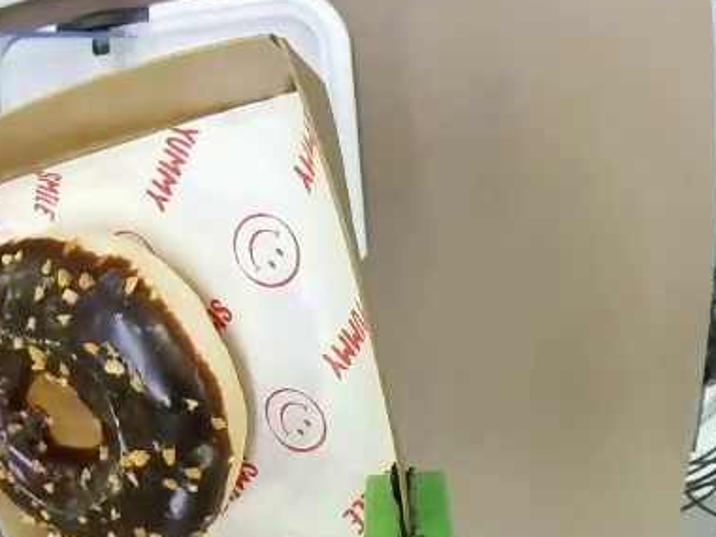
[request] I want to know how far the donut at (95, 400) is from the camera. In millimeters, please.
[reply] approx. 154 mm
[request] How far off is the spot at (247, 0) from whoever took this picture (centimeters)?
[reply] approx. 40.3 cm
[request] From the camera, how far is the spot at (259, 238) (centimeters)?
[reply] approx. 16.5 cm
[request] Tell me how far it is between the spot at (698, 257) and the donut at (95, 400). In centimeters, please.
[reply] approx. 41.9 cm
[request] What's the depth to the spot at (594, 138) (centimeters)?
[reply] approx. 42.8 cm
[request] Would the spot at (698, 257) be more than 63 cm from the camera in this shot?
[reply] no
